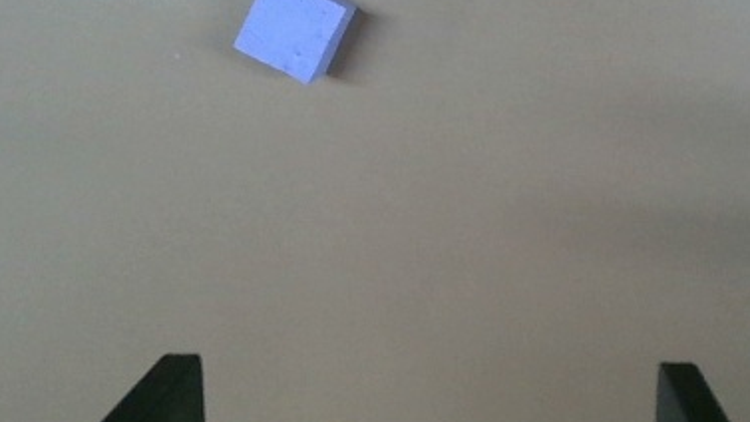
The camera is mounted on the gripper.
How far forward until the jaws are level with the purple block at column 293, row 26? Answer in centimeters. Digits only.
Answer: 38.3
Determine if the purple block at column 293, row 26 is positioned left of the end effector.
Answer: Yes
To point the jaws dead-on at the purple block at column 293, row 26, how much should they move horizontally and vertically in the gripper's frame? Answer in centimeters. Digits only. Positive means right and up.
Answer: [-12.0, 8.7]
